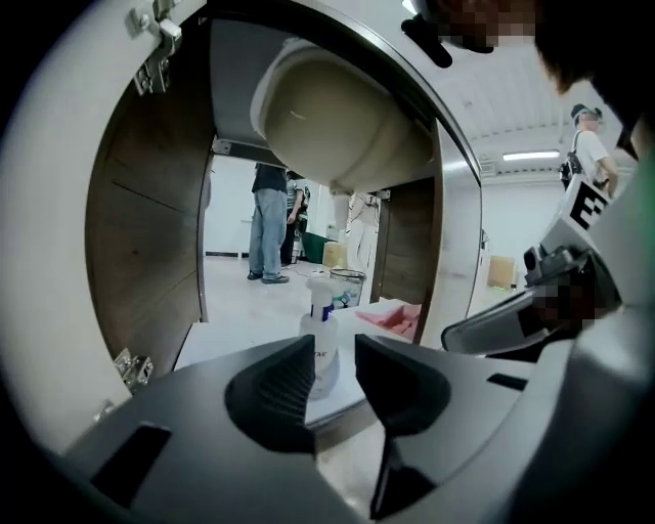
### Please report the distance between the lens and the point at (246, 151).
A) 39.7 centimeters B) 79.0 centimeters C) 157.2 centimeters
A)

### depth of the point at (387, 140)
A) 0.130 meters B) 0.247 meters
B)

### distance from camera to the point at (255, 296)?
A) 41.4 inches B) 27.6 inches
A)

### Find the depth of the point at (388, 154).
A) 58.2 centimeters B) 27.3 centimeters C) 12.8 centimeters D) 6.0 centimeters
B)

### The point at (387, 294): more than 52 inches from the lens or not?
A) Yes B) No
B)

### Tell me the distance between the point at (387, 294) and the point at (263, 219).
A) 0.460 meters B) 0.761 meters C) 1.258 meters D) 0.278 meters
C)

